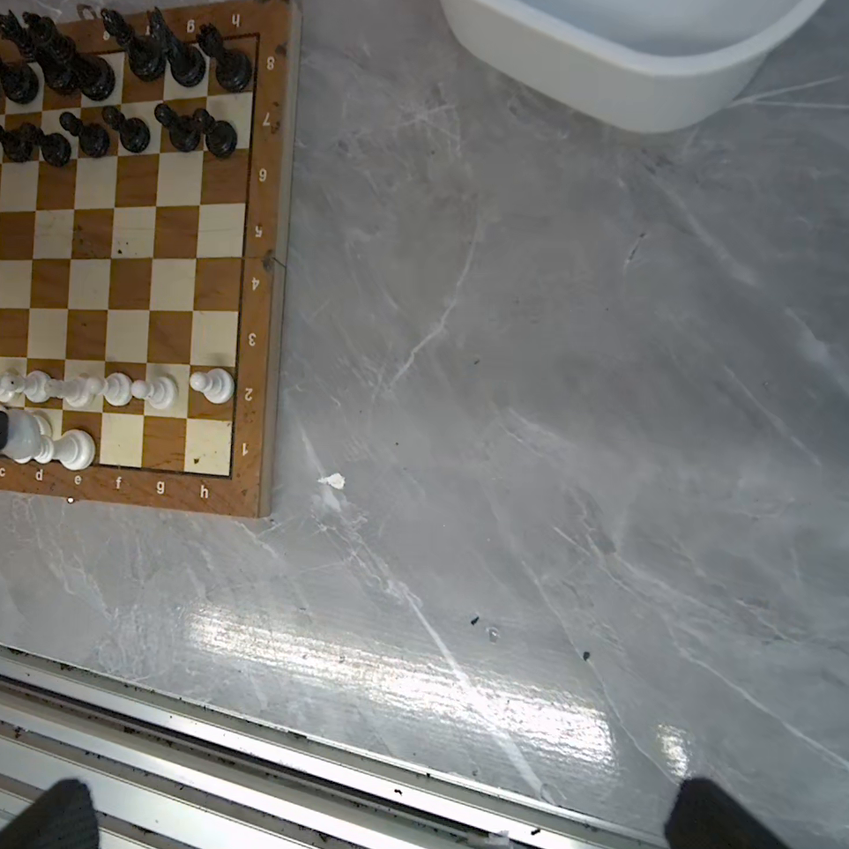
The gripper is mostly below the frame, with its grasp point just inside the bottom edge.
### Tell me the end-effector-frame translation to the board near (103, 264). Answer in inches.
5.6 in to the left; 1.5 in up; 10.5 in forward

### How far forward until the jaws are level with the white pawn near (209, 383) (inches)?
8.2 in

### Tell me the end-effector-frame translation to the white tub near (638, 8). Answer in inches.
4.6 in to the right; 5.5 in up; 10.0 in forward

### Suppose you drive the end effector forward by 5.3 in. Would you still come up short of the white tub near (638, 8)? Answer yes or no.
Yes

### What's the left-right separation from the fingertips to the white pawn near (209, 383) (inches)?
3.1 in to the left

